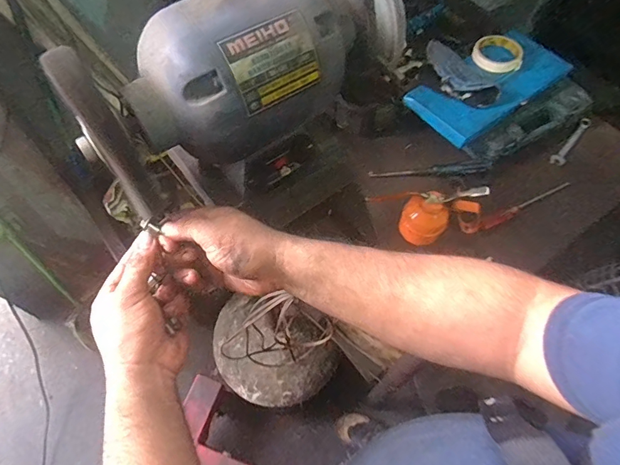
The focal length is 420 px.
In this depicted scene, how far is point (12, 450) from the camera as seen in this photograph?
1411mm

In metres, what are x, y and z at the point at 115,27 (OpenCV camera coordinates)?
(-0.524, -0.550, 1.091)

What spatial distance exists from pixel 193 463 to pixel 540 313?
0.295 metres

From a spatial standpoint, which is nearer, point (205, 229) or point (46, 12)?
point (205, 229)

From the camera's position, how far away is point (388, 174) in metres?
0.836

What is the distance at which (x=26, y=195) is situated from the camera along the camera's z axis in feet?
3.695

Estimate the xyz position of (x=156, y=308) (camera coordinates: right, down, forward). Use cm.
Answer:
(-13.1, 6.4, 35.5)

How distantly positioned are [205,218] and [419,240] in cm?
48.2

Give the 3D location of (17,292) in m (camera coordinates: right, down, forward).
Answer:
(-0.959, 0.198, 1.349)

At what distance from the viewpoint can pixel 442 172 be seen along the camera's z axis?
2.716 ft

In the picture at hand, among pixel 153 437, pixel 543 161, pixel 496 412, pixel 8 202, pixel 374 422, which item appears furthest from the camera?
pixel 374 422

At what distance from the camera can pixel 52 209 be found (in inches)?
47.34

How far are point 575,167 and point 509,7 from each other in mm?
1127

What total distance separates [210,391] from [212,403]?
3.4 cm

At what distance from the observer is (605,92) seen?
206.2cm

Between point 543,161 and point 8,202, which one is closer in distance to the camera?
point 543,161

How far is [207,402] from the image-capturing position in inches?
48.83

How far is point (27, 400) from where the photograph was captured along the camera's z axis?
148.1 centimetres

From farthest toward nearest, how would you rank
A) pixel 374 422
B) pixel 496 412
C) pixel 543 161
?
pixel 374 422 > pixel 543 161 > pixel 496 412

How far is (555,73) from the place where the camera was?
0.879 meters

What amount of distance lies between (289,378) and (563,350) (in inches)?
40.21

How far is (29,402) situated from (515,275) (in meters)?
1.713
